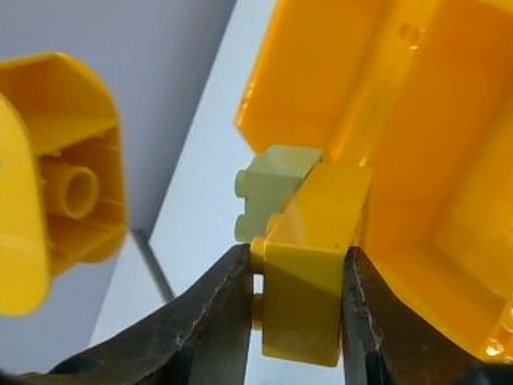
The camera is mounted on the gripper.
Query: depth from camera for the pale green brick near (275,189)
1) 18 centimeters
2) 29 centimeters
Result: 1
Query: Tell me how far into the scene the small yellow brick near (310,264) sits, measured from the camera.
1) 7 centimeters
2) 2 centimeters
3) 4 centimeters
4) 13 centimeters
Result: 4
Query: Distance to the spot at (348,120) exceeds distance to the spot at (9,100) by how much?
1) 41 centimeters
2) 63 centimeters
3) 18 centimeters
4) 27 centimeters
Result: 4
Query: At what distance from the camera does the spot at (481,288) appear?
1) 16 centimeters
2) 31 centimeters
Result: 2
Query: For this image, is the camera closer to the spot at (248,278) or not, when compared with the spot at (418,127)?
1) No
2) Yes
Result: 2
Query: If I'm looking through this camera, how far away is the spot at (182,106)?
1) 140 centimeters
2) 31 centimeters
3) 65 centimeters
4) 299 centimeters
Result: 3
Query: So how far is the small yellow brick near (310,264) from the pale green brick near (275,189)?
1) 11 centimeters
2) 5 centimeters
Result: 2
